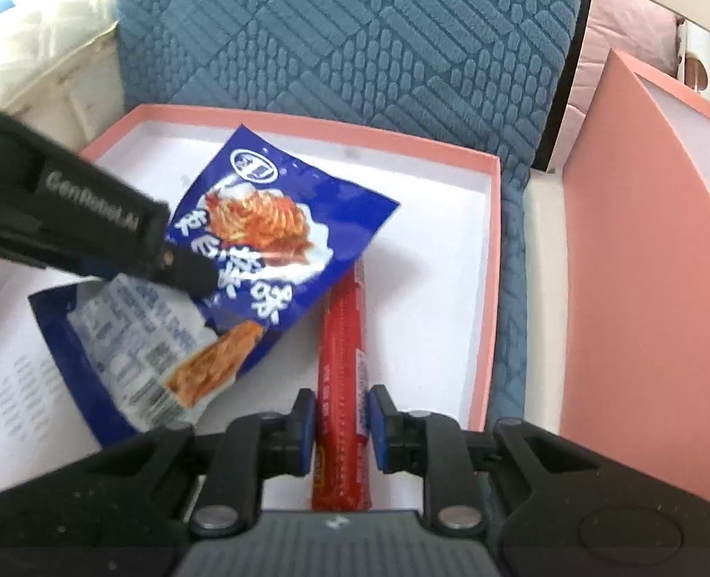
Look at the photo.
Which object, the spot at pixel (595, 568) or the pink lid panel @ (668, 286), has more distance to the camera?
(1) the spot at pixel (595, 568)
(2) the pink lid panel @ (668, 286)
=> 2
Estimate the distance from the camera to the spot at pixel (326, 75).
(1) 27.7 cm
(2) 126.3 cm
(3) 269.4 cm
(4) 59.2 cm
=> 1
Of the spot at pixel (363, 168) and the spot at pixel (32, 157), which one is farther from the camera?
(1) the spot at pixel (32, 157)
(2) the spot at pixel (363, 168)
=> 2
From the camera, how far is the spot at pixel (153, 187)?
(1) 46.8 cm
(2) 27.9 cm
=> 2
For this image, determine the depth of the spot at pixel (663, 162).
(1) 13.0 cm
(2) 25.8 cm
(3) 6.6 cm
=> 1
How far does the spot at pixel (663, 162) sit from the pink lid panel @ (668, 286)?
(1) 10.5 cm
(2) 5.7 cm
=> 2
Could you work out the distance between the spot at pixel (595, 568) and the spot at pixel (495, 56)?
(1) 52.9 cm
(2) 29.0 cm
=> 2
